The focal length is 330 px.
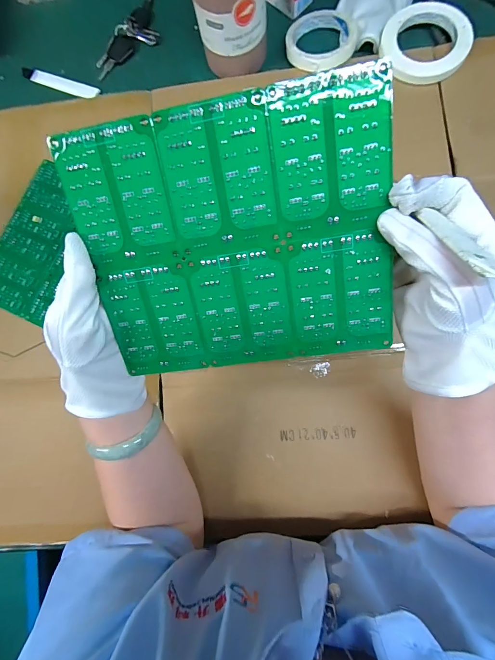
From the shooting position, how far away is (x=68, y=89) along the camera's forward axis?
0.501 metres

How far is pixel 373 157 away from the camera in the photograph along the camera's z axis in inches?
7.77

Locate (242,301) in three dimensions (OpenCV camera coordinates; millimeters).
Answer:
(-3, -21, 239)

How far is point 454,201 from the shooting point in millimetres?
202

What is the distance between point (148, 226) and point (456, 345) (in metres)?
0.217

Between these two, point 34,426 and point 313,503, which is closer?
point 313,503

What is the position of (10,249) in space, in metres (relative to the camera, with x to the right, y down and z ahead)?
(-0.322, -0.109, 0.443)

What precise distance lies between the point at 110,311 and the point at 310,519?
0.327 meters

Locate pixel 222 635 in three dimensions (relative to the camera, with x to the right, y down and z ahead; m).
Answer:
(-0.016, 0.194, 0.208)

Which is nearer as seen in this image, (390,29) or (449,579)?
(449,579)

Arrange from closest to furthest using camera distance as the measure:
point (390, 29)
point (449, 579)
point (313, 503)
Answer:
point (449, 579) < point (313, 503) < point (390, 29)

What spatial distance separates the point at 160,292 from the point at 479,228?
0.214 metres

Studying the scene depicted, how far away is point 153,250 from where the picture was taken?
0.751 feet

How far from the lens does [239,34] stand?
41.5 cm

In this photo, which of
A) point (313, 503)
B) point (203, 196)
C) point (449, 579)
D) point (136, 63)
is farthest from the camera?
point (136, 63)

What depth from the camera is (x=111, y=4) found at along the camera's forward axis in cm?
58.7

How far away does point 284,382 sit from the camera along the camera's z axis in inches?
15.77

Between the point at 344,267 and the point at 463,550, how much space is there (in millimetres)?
248

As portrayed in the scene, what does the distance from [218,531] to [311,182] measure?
385 mm

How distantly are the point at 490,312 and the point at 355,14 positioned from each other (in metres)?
0.494

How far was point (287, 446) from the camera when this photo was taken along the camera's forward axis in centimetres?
39.3

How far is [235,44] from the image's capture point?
425mm

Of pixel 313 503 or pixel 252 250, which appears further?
pixel 313 503
